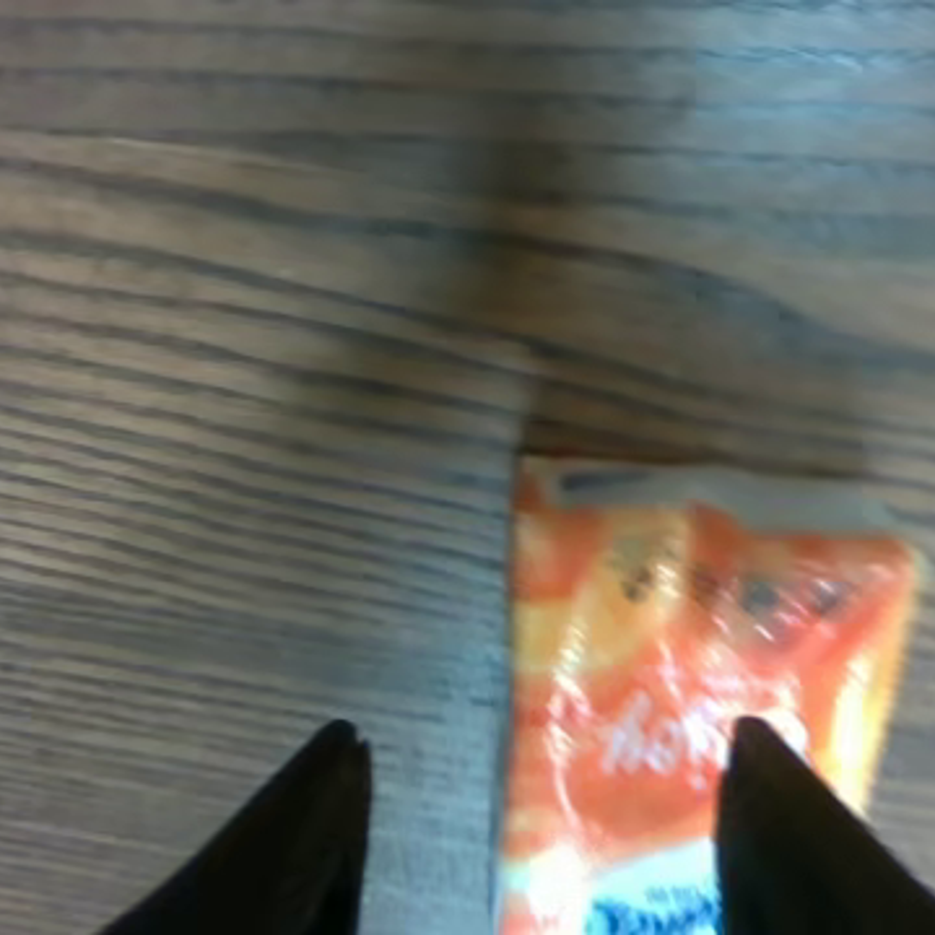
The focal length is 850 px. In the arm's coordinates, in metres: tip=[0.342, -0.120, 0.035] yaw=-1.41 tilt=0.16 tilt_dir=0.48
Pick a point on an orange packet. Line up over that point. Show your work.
Orange packet: pixel (718, 583)
Where the gripper would land: (535, 653)
Gap right in the picture ≈ 0.025 m
Gap up in the picture ≈ 0.011 m
Picture right, in the arm's axes = (cos(yaw), sin(yaw)) = (cos(-1.41), sin(-1.41)) = (0.160, -0.987)
Picture up, in the arm's axes = (-sin(yaw), cos(yaw)) = (0.987, 0.160)
Move = gap right · picture right + gap up · picture up = 0.025 · (0.160, -0.987) + 0.011 · (0.987, 0.160) = (0.015, -0.023) m
Target = tip + move = (0.342, -0.120) + (0.015, -0.023) = (0.357, -0.143) m
Length of the move = √(0.015² + (-0.023)²) = 0.027 m
Already lined up (within 0.02 m)? 0.027 ≥ 0.02, so no
